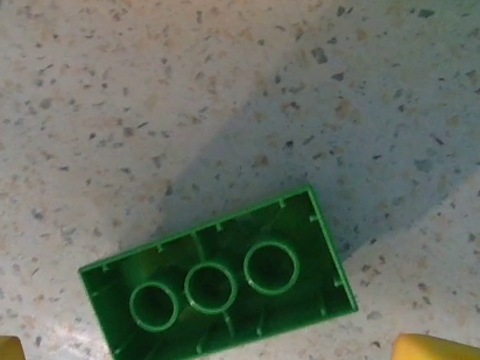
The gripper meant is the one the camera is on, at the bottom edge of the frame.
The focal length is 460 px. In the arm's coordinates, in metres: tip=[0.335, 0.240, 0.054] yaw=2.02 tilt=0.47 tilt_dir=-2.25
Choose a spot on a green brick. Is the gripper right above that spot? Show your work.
Green brick: at (256, 273)
Going straight down, the gripper lands at: (225, 324)
Offset right in the image ≈ 0.008 m
Offset up in the image ≈ 0.013 m
Image right, in the arm's axes = (cos(yaw), sin(yaw)) = (cos(2.02), sin(2.02)) = (-0.434, 0.901)
Image up, in the arm's axes = (-sin(yaw), cos(yaw)) = (-0.901, -0.434)
Move = offset right × image right + offset up × image up = 0.008 × (-0.434, 0.901) + 0.013 × (-0.901, -0.434) = (-0.015, 0.002) m
New position = tip + move = (0.335, 0.240) + (-0.015, 0.002) = (0.320, 0.242) m
Distance to move = √((-0.015)² + 0.002²) = 0.015 m
Lined up (within 0.02 m)? 0.015 < 0.02, so yes
